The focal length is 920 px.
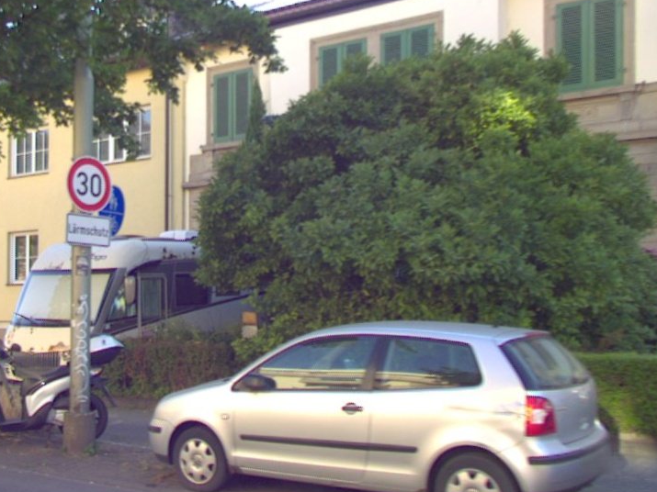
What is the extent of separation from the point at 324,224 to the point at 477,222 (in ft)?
8.22

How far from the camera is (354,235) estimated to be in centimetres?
1122

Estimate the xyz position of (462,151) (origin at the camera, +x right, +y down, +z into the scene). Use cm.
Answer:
(164, -116, 1240)

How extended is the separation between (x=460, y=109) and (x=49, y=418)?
20.7ft

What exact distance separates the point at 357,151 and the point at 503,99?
1.82m

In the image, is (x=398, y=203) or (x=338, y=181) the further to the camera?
(x=338, y=181)

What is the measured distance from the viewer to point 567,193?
11389 millimetres

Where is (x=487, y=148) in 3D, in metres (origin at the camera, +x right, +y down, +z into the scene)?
(2.04, -1.26, 13.05)

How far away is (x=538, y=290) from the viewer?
37.1 feet

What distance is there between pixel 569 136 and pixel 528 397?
6900 millimetres

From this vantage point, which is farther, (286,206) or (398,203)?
(286,206)

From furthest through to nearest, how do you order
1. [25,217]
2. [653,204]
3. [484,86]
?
[25,217], [653,204], [484,86]

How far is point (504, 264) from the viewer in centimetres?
1072

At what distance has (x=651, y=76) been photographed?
58.6 ft

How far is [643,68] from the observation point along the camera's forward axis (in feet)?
58.8

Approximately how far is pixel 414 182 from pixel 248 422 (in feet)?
14.8

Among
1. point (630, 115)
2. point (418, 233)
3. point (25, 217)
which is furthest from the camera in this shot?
point (25, 217)

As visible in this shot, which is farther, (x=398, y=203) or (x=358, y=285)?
(x=358, y=285)

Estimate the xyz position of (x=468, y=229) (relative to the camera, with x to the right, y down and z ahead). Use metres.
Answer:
(1.52, -0.17, 10.96)

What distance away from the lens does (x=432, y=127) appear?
1268 cm

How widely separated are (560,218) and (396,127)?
247cm

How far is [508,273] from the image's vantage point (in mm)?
10908

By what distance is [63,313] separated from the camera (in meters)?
15.0
